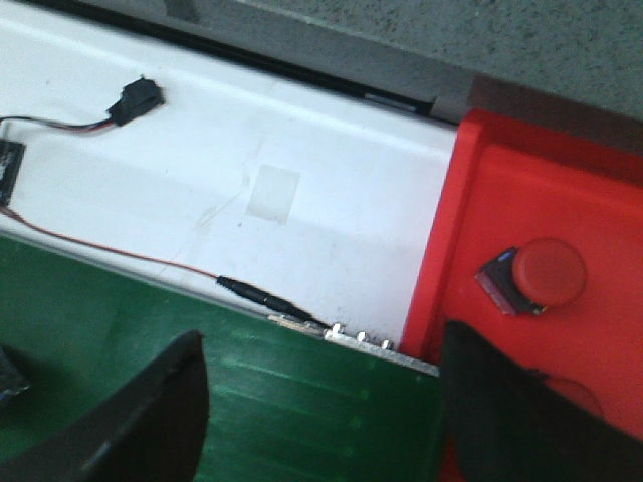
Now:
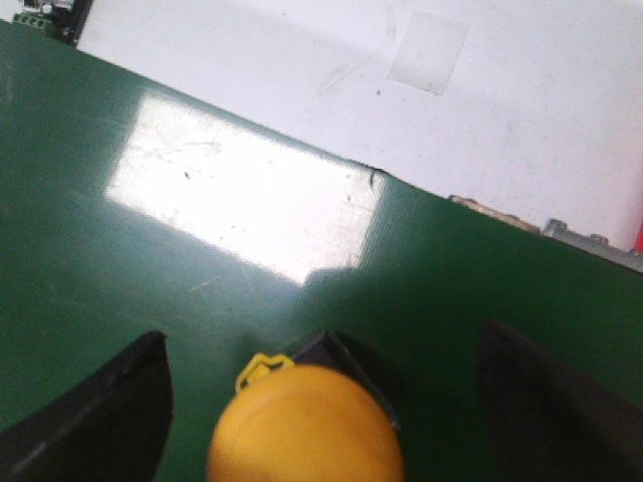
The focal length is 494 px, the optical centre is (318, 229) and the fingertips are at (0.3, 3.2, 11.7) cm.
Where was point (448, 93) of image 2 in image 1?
[289, 223]
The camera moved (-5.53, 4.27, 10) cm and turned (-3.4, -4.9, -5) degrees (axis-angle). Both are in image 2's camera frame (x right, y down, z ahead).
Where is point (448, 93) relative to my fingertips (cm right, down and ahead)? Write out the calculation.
In image 1: (289, 223)
Lens distortion: small
Without the rotation = (289, 223) rotated by (3.4, 4.9, 5) degrees = (333, 193)
Shift in x = 333 - 448 = -115 px
Pixels from centre = 333 - 318 = 15 px
Depth = (focal length * move right - pixels from centre * move ahead) / shift = (494 * (-5.53) - 15 * 10) / (-115) = (-2731.82 - 150) / (-115) = -2881.82 / (-115) = 25.1 cm
Right of the camera = (x - centre x) * depth / focal length = (448 - 318) * 25.1 / 494 = 6.6 cm
Down from the camera = (y - centre y) * depth / focal length = (93 - 229) * 25.1 / 494 = -6.9 cm
From the fingertips = (right, down, depth) - fingertips = (6.6, -6.9, 25.1) - (0.3, 3.2, 11.7) = (6.3, -10.1, 13.4) cm
Between the fingers? no
